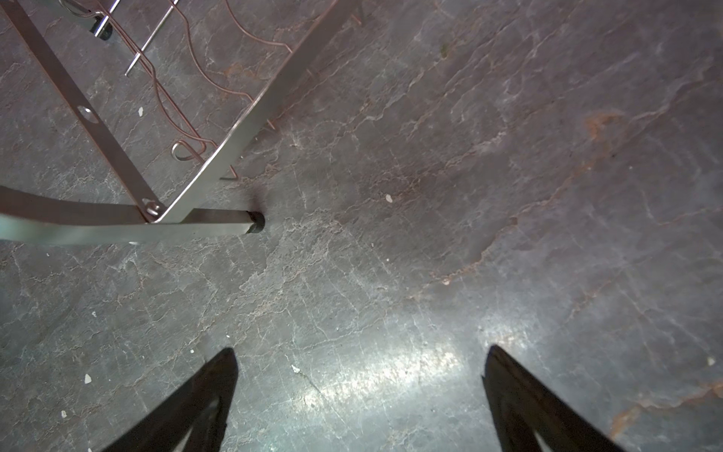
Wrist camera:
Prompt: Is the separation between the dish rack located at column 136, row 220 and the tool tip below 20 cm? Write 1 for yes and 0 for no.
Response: 1

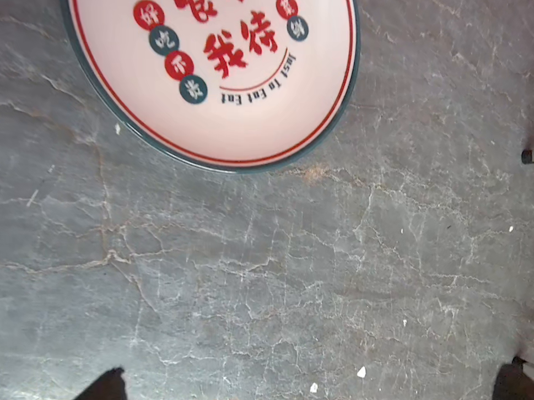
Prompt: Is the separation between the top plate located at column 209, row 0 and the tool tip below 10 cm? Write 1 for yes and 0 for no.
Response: 0

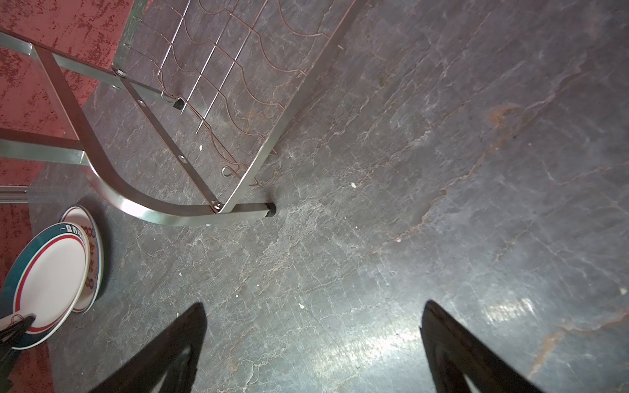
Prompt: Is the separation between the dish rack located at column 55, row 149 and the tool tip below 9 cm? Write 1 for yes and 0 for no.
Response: 0

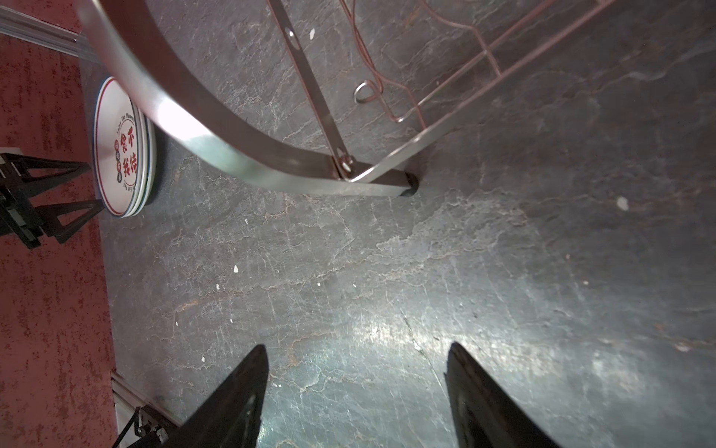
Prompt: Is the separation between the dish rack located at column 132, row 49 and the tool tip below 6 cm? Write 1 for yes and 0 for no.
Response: 0

